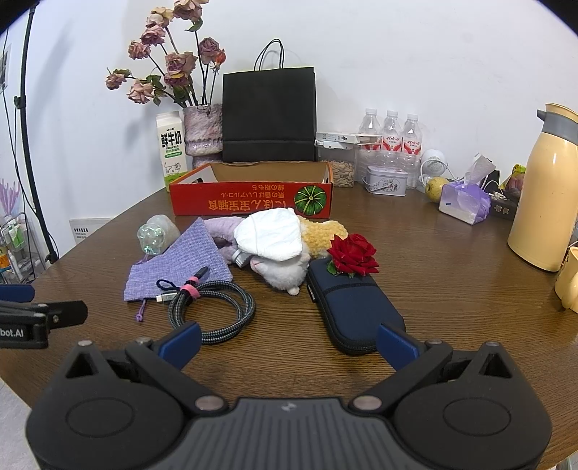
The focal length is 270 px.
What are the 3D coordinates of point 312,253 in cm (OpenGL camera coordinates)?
(2.9, 0.9, -33.2)

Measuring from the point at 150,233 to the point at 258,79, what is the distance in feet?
1.607

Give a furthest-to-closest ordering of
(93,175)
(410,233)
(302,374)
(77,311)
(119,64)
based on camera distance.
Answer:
1. (93,175)
2. (119,64)
3. (410,233)
4. (302,374)
5. (77,311)

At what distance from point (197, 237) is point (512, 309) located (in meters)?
0.428

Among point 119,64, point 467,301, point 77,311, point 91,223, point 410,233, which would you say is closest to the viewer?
point 77,311

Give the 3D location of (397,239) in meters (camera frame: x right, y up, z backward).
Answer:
(0.183, 0.037, -0.426)

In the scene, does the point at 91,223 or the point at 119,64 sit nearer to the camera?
the point at 119,64

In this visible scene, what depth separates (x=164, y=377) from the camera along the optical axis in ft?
0.210

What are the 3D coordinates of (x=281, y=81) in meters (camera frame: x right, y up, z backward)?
(-0.018, 0.450, -0.563)

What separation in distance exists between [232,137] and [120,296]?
0.532 metres

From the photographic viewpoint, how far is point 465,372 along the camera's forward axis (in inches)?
2.42

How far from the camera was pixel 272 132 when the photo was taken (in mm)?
638

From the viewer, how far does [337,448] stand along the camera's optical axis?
4.2 cm

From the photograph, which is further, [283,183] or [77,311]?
[283,183]

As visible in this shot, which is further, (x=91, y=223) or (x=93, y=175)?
(x=91, y=223)

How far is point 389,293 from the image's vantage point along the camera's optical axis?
301 mm

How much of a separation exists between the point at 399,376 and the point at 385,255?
33.5cm

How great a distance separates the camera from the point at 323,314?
10.23 inches

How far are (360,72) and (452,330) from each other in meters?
0.709

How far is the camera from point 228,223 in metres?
0.333

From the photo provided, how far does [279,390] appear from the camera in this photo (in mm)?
196

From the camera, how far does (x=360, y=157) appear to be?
0.684 metres

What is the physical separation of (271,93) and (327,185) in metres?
0.334
